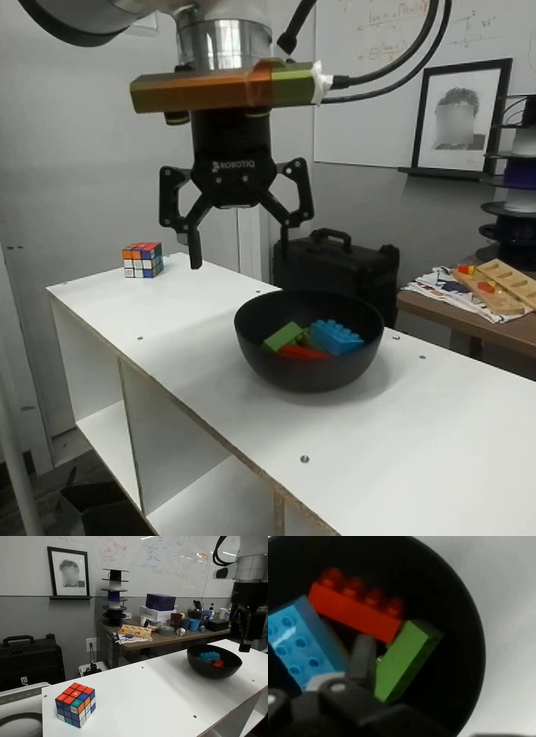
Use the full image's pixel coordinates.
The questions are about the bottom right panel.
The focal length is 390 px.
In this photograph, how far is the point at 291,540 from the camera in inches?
9.03

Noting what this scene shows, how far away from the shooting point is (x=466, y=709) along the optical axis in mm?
271

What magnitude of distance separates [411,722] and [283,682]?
207 mm

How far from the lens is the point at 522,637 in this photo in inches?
11.94

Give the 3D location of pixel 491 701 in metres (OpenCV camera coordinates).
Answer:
(0.072, 0.052, 0.317)

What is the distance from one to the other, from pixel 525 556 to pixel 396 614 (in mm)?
107

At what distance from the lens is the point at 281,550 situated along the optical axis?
9.16 inches

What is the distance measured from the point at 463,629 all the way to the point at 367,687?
0.520 feet

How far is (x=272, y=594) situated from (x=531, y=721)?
0.726 feet

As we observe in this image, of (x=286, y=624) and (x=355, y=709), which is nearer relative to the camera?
(x=355, y=709)

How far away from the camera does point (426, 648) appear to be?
27.3cm

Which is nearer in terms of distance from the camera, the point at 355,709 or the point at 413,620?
the point at 355,709

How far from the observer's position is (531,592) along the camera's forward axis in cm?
29.5

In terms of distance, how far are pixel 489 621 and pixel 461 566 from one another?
4.8 cm

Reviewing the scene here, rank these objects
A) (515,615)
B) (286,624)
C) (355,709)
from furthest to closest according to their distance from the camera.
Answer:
(515,615) > (286,624) > (355,709)

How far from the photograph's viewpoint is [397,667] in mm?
271

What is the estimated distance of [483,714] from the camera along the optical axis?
0.320m

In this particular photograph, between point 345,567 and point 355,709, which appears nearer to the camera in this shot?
point 355,709

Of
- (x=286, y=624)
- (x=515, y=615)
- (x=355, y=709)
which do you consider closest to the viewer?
(x=355, y=709)

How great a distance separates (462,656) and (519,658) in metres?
0.055

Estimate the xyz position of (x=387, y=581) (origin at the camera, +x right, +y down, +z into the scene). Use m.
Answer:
(-0.011, -0.040, 0.286)

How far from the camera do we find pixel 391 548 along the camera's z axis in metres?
0.248

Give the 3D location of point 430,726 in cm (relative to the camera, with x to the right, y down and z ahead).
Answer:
(0.7, 2.1, 9.1)
